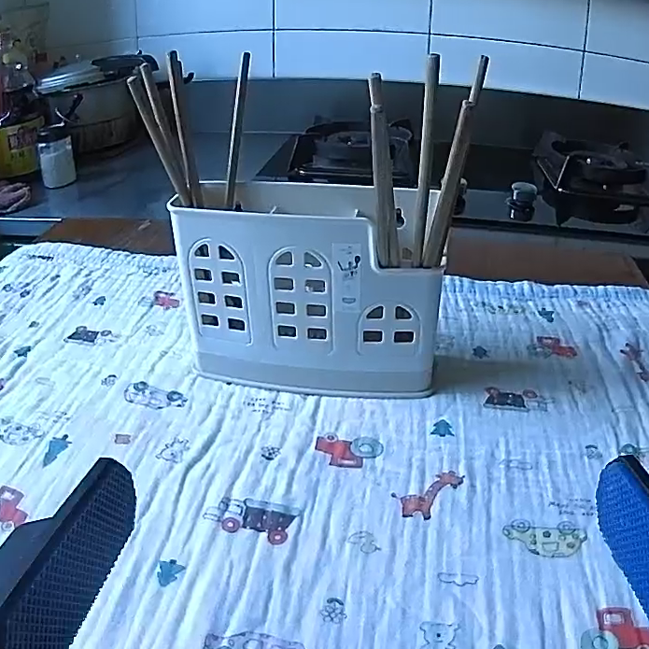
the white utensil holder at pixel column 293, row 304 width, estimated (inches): 7.3
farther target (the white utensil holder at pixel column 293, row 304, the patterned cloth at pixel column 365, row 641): white utensil holder
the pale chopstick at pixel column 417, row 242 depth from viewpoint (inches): 14.8
